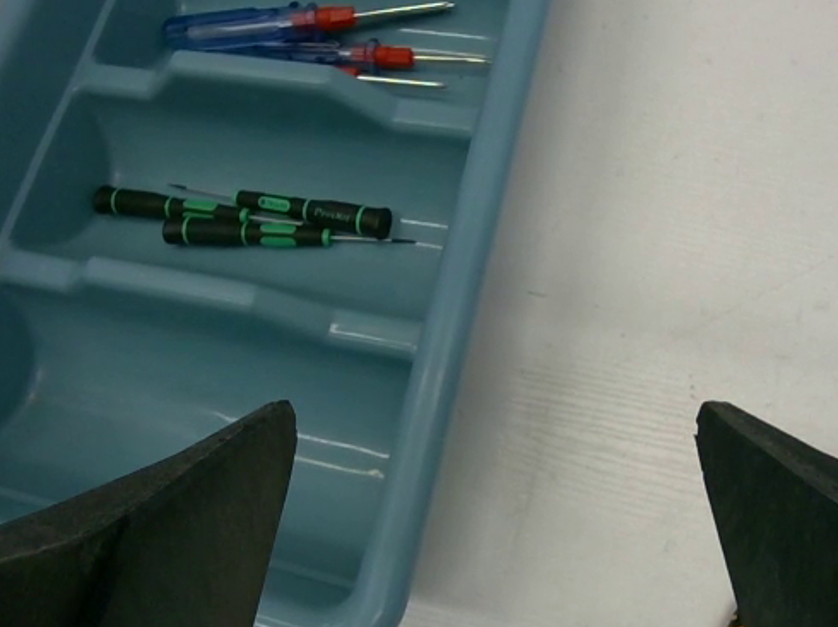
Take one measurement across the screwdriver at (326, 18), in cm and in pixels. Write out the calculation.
Actual size: about 18.8 cm
Edges: (165, 34), (453, 7)
Size in pixels = sqrt((453 - 165)^2 + (34 - 7)^2) = 289 px
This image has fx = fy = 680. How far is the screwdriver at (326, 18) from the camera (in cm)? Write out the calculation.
Depth = focal length * actual size / size in pixels = 680 * 18.8 / 289 = 44.2 cm
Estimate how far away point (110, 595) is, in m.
0.08
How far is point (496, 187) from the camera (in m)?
0.29
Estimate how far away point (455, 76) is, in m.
0.41
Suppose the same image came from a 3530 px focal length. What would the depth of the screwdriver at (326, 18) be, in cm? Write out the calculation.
Depth = focal length * actual size / size in pixels = 3530 * 18.8 / 289 = 229.6 cm
